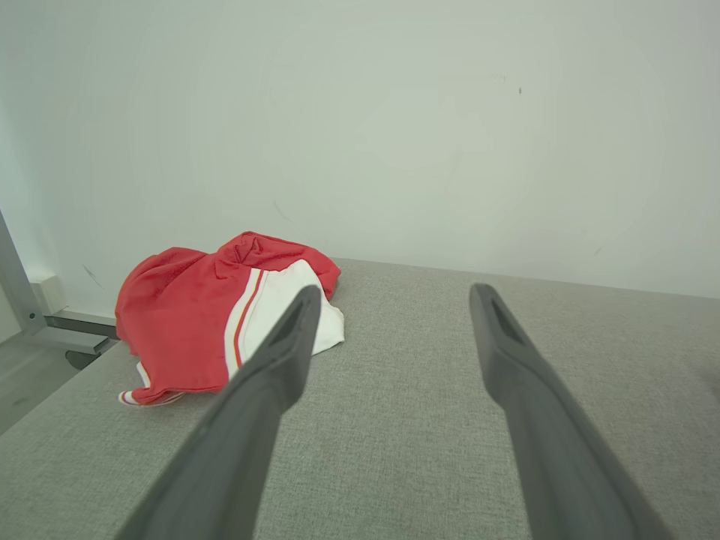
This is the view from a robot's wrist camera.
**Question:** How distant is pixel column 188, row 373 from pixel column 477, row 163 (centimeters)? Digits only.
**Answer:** 52.1

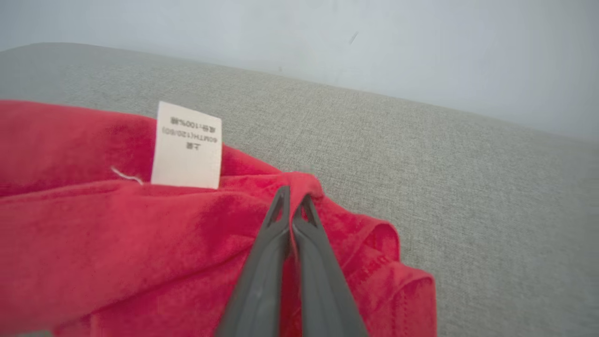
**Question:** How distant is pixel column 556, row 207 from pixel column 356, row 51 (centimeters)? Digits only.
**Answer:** 31.4

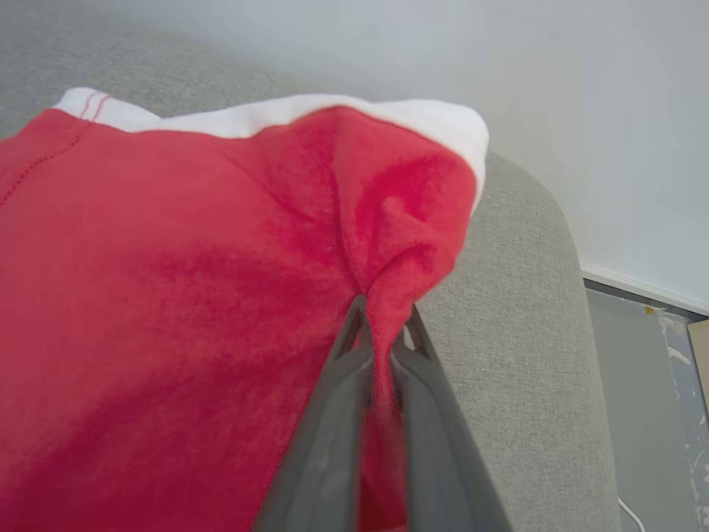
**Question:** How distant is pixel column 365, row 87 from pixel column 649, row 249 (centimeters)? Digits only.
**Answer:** 51.3

